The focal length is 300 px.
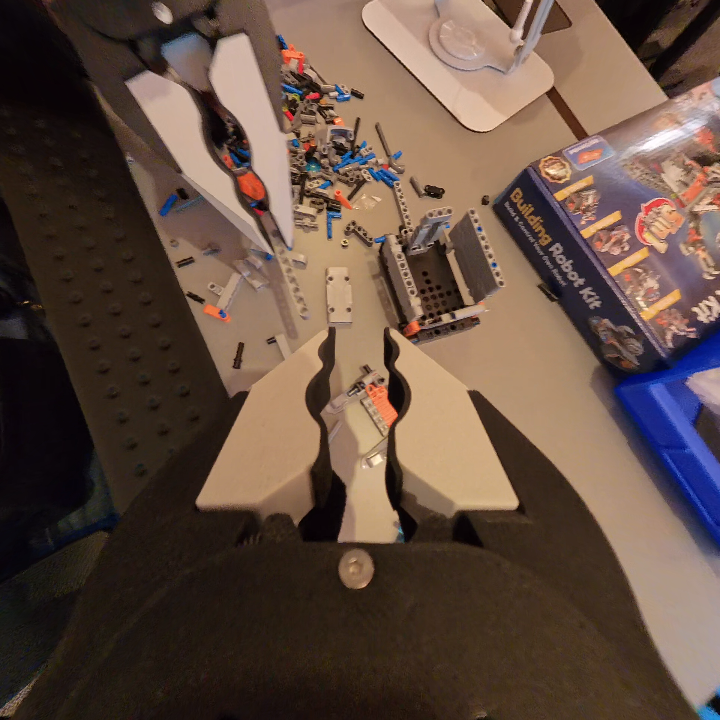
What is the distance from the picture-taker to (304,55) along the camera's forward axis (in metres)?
0.347

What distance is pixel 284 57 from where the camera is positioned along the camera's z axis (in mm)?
343

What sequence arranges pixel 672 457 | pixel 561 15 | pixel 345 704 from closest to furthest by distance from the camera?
pixel 345 704, pixel 672 457, pixel 561 15

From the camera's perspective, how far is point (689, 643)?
26.7cm

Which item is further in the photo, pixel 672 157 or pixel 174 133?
pixel 672 157

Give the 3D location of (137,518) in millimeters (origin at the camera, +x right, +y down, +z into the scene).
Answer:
(-44, 31, 60)

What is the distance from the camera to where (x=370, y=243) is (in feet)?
1.012

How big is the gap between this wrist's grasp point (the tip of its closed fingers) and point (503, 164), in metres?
0.344

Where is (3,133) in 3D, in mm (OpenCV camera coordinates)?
(-315, -200, 268)

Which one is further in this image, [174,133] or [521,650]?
[174,133]

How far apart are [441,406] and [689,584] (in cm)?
39.1

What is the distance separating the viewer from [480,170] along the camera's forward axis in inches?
13.90

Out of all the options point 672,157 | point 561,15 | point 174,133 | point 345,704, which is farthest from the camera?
point 561,15

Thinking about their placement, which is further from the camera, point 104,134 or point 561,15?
point 561,15

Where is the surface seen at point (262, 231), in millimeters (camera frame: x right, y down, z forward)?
(-65, -85, 199)

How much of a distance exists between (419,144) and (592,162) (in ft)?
0.579

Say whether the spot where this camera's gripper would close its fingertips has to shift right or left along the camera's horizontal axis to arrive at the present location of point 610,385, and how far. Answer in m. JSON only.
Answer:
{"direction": "right", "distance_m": 0.260}

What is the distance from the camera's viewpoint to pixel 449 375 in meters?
0.101

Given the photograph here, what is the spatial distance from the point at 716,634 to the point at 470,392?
41.2 cm

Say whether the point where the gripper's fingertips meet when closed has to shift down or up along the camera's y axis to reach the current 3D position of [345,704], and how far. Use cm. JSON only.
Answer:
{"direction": "down", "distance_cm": 5.7}

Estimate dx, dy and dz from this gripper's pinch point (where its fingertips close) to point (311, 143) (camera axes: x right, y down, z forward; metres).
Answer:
(-0.053, -0.219, 0.174)

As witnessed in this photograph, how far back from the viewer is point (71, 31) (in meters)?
0.137

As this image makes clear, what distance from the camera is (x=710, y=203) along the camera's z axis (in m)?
0.304

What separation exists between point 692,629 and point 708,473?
14.8cm

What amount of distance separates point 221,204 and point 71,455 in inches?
10.80

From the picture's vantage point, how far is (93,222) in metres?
0.262

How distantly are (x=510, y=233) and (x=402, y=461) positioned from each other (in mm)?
353
